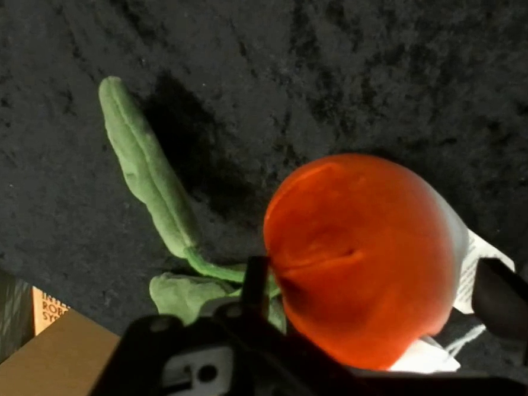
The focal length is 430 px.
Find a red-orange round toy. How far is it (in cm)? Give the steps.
Location: (355, 237)
Opposite edges: (282, 182), (440, 329)
Size in pixels = √((440 - 282)² + (329 - 182)²) = 216 px
Actual size ≈ 7.8 cm
Distance = focal length × actual size / size in pixels = 430 × 7.8 / 216 = 15.5 cm
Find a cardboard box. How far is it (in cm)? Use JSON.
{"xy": [42, 380], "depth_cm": 65.8}
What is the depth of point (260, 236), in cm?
23.5
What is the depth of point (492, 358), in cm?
22.0
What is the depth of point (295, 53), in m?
0.190
